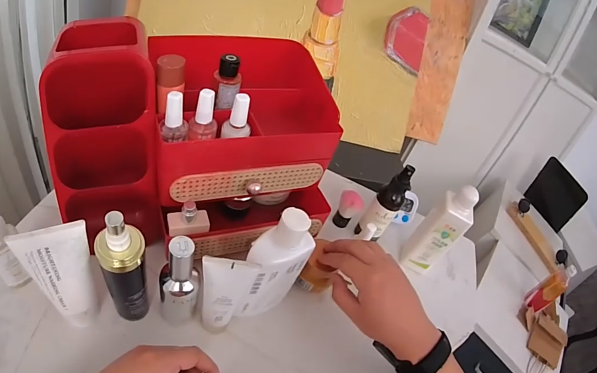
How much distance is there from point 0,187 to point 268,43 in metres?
0.666

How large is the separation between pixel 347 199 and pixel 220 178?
0.215 meters

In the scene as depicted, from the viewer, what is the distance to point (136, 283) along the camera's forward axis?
0.304 m

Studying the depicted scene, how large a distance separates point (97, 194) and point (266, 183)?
0.670 feet

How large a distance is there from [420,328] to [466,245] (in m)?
0.371

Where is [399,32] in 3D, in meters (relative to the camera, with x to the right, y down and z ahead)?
(0.303, -0.448, 0.926)

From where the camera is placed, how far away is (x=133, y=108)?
1.108 ft

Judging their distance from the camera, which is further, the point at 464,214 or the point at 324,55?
the point at 324,55

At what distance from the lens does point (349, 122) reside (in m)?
0.953

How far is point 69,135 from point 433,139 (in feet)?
3.532

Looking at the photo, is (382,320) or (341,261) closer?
(382,320)

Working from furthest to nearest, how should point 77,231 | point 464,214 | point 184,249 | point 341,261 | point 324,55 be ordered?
point 324,55 → point 464,214 → point 341,261 → point 184,249 → point 77,231

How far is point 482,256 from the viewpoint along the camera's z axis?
3.529ft

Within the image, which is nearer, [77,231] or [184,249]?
[77,231]

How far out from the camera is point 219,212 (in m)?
0.460

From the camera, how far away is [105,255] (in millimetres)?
268

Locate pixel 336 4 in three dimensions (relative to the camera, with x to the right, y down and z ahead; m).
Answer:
(0.112, -0.495, 0.859)

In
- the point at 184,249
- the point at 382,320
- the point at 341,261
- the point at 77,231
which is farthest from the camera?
the point at 341,261

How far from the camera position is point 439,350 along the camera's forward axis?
0.324 m

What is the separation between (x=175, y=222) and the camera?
0.365 metres

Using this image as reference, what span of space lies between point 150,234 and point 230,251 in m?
0.115

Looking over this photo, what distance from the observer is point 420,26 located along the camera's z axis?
3.046 ft

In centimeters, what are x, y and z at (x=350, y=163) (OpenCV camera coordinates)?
(13.7, -6.0, 91.8)
